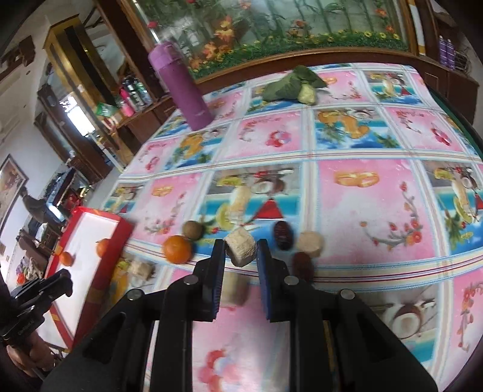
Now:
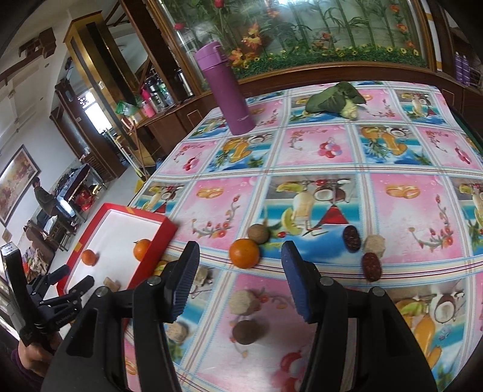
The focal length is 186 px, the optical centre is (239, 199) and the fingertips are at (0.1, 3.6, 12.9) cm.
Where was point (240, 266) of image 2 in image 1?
[173, 261]
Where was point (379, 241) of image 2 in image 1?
[314, 238]
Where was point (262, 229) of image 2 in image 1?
[193, 225]
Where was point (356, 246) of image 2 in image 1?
[286, 244]
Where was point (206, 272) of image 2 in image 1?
[149, 267]
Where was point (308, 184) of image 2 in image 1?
[247, 177]
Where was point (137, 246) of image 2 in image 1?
[98, 245]
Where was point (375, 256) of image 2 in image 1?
[307, 256]
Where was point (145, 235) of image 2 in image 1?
[106, 235]
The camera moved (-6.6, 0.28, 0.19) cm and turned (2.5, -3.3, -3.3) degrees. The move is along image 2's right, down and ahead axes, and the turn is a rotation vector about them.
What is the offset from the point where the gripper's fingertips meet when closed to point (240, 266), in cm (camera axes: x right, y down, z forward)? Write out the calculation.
In image 1: (173, 261)
Lens distortion: too large to triangulate
Estimated depth ~ 18.2 cm
Right of the camera ~ 0.1 cm
Down from the camera ~ 6.9 cm
From the fingertips = (right, down, depth) - fingertips = (0.1, 6.9, 18.2) - (0.1, 3.6, 12.9) = (0.0, 3.3, 5.3) cm
Between the fingers? no
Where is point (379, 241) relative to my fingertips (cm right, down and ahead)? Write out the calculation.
In image 1: (314, 238)
Lens distortion: too large to triangulate
Estimated depth ~ 13.6 cm
Right of the camera ~ 13.3 cm
Down from the camera ~ 4.0 cm
From the fingertips = (right, down, depth) - fingertips = (13.3, 4.0, 13.6) - (0.1, 3.6, 12.9) = (13.2, 0.4, 0.7) cm
Between the fingers? no
